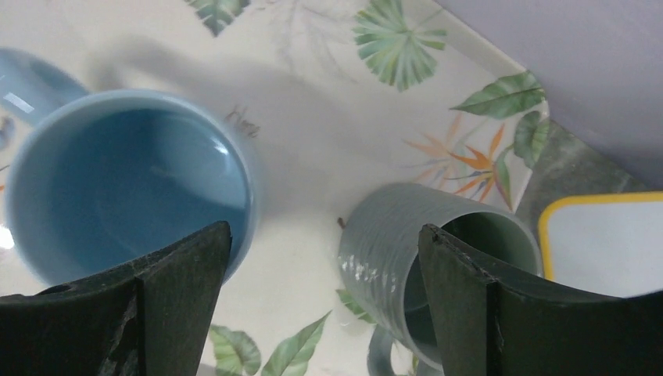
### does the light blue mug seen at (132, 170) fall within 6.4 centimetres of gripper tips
Nope

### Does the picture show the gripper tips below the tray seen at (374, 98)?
Yep

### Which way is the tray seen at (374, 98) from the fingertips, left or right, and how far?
3.2 centimetres right

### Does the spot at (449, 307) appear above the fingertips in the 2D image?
Nope

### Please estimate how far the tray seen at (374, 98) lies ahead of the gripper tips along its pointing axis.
12.5 centimetres

